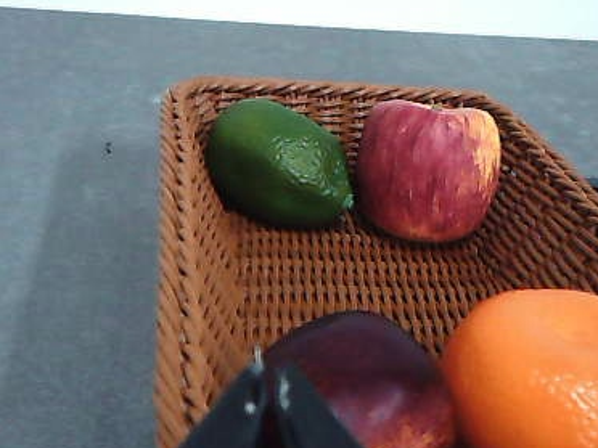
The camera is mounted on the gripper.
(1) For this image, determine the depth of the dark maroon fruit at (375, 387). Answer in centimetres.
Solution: Approximately 20.7 centimetres
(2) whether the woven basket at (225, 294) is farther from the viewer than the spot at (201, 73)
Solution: No
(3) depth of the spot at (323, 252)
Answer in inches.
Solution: Approximately 14.3 inches
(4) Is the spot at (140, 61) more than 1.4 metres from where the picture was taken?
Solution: No
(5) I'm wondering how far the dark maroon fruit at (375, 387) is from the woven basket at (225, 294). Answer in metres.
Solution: Approximately 0.106 metres
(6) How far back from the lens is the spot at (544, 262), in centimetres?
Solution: Approximately 33.9 centimetres
